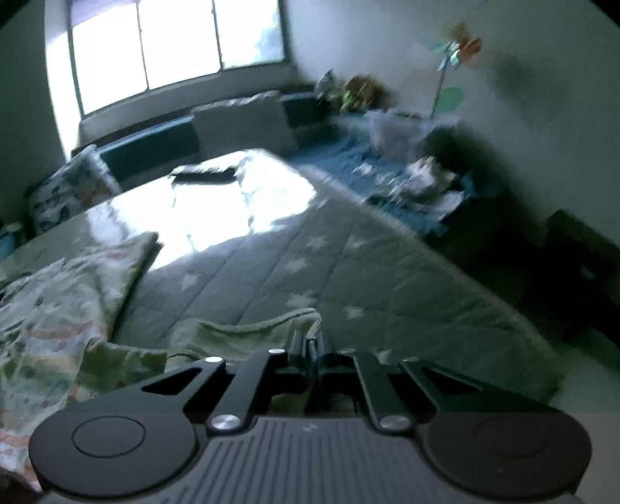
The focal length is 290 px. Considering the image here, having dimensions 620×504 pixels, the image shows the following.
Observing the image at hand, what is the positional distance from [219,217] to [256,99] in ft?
5.419

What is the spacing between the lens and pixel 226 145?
1666 mm

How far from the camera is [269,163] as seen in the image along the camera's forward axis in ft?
1.731

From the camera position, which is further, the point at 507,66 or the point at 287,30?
the point at 287,30

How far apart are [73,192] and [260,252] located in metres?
1.690

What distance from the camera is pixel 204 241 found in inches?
12.35

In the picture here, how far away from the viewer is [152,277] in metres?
0.271

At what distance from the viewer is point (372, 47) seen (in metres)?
1.415

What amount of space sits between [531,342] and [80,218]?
75.2 centimetres

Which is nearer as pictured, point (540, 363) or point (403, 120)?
point (540, 363)

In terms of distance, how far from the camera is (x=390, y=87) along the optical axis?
1.481 metres

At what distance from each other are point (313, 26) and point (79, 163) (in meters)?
2.065

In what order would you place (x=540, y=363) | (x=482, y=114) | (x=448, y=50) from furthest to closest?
(x=482, y=114), (x=448, y=50), (x=540, y=363)

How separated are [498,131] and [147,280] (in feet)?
4.524

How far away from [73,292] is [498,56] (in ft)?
4.982

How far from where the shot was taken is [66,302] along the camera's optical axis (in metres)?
0.241

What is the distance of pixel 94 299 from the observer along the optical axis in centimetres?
24.3

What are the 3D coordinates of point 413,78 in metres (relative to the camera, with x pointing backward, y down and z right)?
(-1.288, -1.062, 0.582)

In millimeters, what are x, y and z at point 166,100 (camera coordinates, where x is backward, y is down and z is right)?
(-1991, -1466, -1253)

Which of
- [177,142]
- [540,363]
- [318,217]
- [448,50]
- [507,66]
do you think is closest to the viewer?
[540,363]

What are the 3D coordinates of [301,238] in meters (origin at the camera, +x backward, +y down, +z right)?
(-0.297, -0.031, -0.009)

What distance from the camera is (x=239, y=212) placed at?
36.3cm

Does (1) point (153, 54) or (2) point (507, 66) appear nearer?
(2) point (507, 66)
